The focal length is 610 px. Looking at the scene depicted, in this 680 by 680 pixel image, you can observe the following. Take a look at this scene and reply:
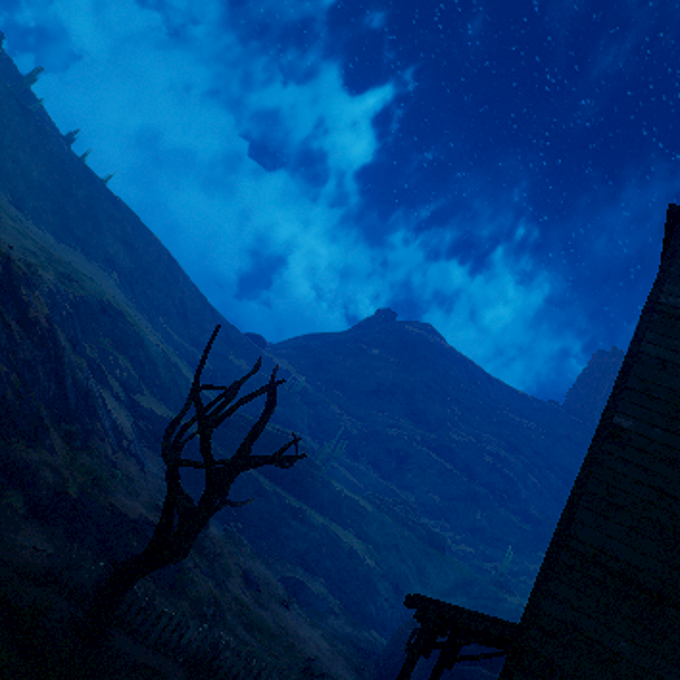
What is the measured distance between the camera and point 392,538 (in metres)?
67.3

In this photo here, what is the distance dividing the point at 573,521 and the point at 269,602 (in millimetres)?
26257

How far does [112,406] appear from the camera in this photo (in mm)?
40809

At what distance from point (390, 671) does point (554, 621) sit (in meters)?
34.0

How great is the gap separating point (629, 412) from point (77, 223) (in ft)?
262

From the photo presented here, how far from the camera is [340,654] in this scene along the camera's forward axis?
115ft

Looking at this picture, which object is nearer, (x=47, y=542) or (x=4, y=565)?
(x=4, y=565)

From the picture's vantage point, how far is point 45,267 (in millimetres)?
47851

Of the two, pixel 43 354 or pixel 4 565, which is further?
pixel 43 354

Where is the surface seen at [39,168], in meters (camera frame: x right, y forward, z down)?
(-34.34, 75.25, -20.70)

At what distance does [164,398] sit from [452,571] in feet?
115

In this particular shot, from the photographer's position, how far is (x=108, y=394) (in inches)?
1686

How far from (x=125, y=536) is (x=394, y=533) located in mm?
47932

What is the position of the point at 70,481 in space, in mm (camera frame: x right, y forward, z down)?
(-8758, 23227, 4422)

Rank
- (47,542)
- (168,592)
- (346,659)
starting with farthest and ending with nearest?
(346,659) > (168,592) > (47,542)

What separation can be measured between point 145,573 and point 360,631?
133 ft

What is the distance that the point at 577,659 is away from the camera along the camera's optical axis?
7.79 m

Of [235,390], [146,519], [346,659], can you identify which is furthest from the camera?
[346,659]

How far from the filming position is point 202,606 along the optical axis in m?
23.7

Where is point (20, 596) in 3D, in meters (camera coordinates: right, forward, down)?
(-6.19, 14.39, 4.91)

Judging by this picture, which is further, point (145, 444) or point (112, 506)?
point (145, 444)

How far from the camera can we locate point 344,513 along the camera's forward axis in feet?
215

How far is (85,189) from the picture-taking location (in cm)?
8170
